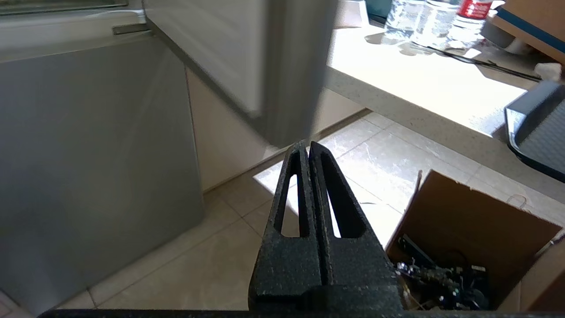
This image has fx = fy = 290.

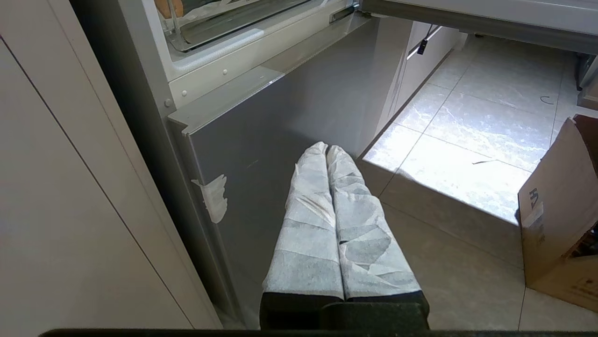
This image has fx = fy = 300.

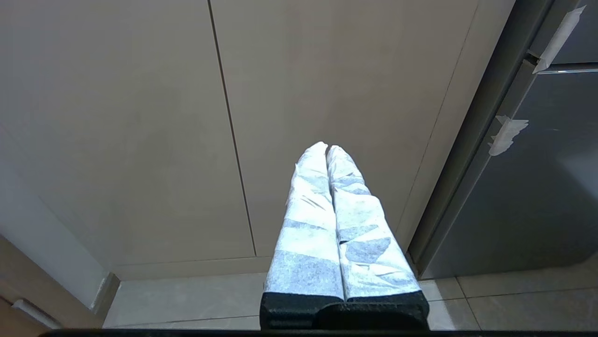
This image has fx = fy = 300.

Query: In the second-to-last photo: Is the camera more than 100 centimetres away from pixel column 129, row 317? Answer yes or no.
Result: no
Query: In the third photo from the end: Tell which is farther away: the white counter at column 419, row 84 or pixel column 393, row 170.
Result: pixel column 393, row 170
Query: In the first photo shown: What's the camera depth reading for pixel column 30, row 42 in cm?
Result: around 55.7 centimetres
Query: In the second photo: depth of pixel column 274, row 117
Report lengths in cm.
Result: around 58.1 centimetres
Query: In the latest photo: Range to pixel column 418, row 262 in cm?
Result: around 102.1 centimetres
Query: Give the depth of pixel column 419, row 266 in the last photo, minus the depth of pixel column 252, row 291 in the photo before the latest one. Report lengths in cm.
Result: 21.0 centimetres
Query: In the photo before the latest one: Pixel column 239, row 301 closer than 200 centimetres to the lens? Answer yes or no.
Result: yes
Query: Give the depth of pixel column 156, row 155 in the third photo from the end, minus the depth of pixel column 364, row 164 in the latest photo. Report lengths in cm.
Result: 16.9 centimetres
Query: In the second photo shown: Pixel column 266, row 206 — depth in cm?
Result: around 68.7 centimetres
